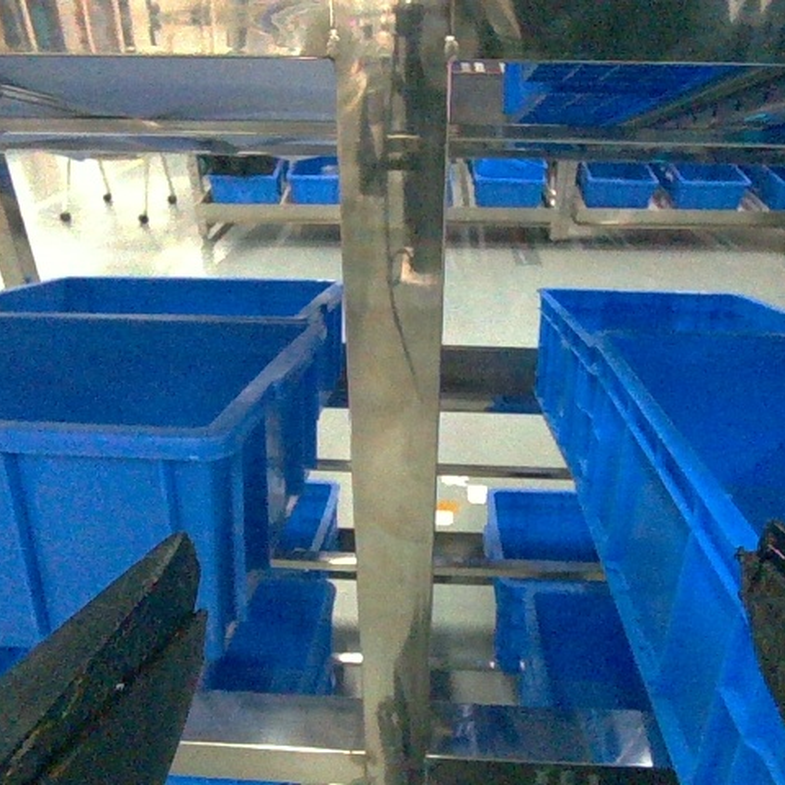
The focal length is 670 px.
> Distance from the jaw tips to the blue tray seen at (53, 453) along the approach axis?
approx. 249 mm
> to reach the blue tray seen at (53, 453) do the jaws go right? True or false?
false
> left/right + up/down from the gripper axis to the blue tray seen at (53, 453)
left: 223 mm, down: 152 mm
